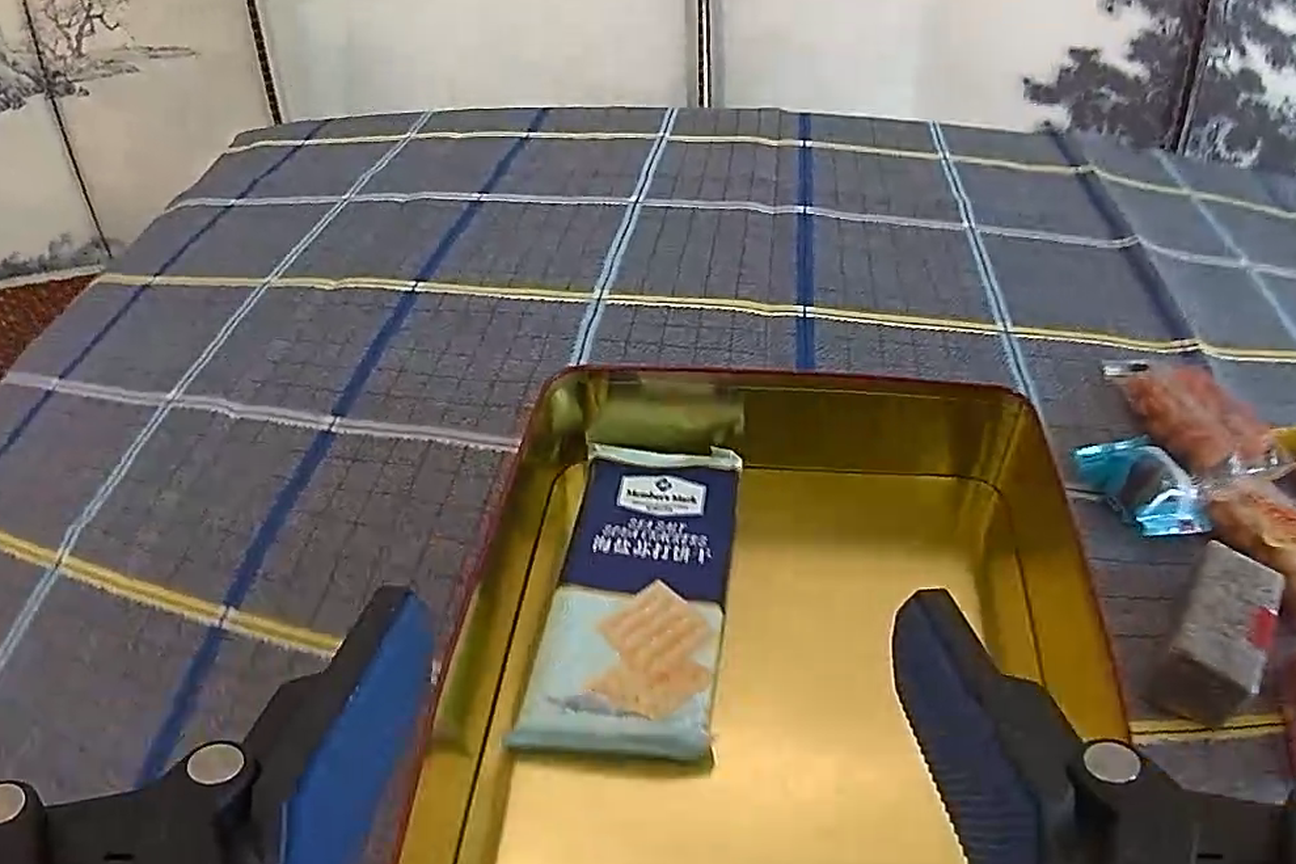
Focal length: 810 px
**Would it be wrong to say the blue-wrapped candy near (1143,484) is in the right half of the picture?**
No

**Sweeping your gaze up the frame from its lower edge, which would you notice first, the blue-wrapped candy near (1143,484) or the cracker pack?**
The cracker pack

**From the camera's view, does putting your hand on the left side of the cracker pack and pushing move the cracker pack toward the blue-wrapped candy near (1143,484)?**
Yes

